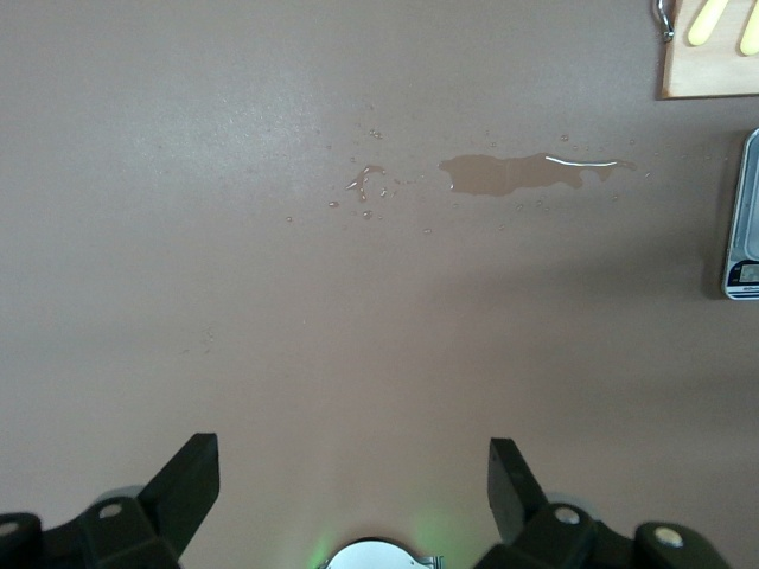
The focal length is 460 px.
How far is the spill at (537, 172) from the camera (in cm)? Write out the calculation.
Actual size ~ 3.9 cm
Edge pixels: (537, 154), (537, 187)
Apparent size = 187 - 154 = 33 px
Depth = focal length * actual size / apparent size = 460 * 3.9 / 33 = 54.4 cm
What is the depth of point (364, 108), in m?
0.531
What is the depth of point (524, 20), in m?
0.503
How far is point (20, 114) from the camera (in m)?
0.539
